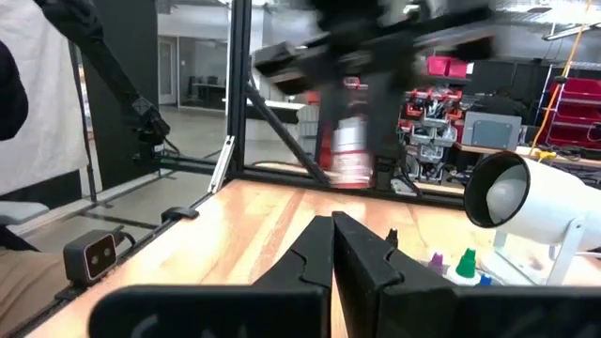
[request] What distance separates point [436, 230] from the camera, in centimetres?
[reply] Its depth is about 58.0 centimetres.
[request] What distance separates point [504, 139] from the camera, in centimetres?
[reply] Its depth is about 200.6 centimetres.
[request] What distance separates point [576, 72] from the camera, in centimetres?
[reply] Its depth is about 339.5 centimetres.
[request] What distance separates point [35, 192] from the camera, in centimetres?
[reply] Its depth is about 196.8 centimetres.
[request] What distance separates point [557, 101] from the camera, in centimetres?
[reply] Its depth is about 343.5 centimetres.
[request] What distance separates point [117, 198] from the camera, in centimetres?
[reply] Its depth is about 250.4 centimetres.
